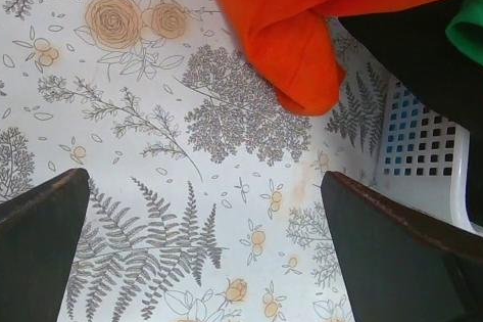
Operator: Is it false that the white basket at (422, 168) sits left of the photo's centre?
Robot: Yes
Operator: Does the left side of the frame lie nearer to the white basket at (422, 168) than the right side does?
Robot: No
